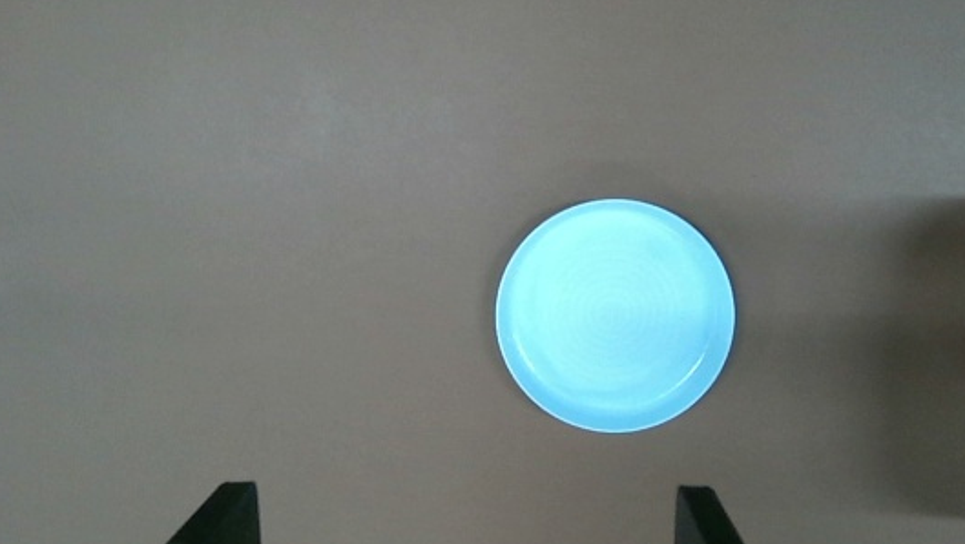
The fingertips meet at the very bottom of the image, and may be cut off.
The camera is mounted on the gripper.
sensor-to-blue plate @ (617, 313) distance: 0.568 metres.
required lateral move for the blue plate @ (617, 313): Right.
